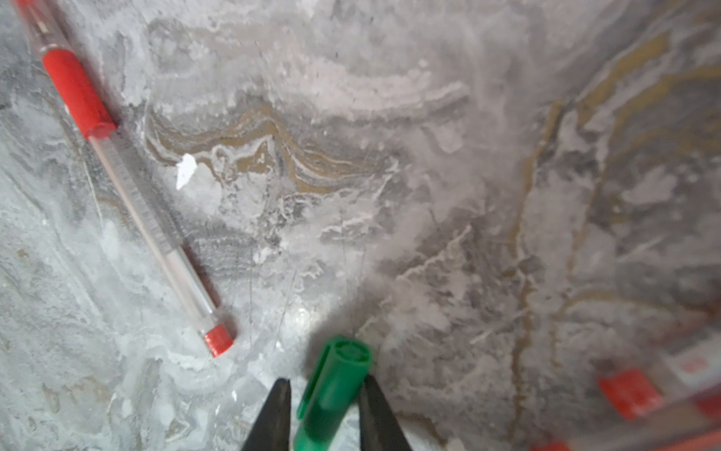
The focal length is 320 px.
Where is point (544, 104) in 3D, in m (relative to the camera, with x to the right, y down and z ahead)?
(0.039, -0.025, 0.073)

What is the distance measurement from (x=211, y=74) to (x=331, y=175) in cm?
4.8

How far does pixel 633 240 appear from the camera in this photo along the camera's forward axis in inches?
2.91

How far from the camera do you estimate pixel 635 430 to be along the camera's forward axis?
7.6 cm

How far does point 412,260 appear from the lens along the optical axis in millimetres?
87

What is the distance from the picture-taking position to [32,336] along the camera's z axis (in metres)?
0.146

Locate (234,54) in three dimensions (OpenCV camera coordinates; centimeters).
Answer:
(-3.7, -4.7, 8.7)

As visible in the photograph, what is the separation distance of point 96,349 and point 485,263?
0.166m

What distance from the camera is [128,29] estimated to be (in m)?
0.095

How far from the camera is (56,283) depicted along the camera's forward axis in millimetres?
131

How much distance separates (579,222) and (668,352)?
0.028m

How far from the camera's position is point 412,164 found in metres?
0.082

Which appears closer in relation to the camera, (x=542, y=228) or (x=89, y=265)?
(x=542, y=228)

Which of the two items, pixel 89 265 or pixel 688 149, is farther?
pixel 89 265

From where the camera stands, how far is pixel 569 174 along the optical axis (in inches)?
2.92

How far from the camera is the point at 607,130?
0.071 m

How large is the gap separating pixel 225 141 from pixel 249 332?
61mm

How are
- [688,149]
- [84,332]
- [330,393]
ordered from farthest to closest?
[84,332]
[330,393]
[688,149]

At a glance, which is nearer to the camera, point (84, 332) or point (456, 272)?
point (456, 272)

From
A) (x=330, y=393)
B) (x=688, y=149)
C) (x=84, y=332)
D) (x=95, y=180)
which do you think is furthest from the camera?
(x=84, y=332)

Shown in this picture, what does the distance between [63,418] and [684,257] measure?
0.831 ft

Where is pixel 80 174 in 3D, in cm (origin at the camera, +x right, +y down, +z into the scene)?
(-11.3, -1.9, 11.4)

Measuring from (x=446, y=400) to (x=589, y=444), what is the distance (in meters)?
0.031
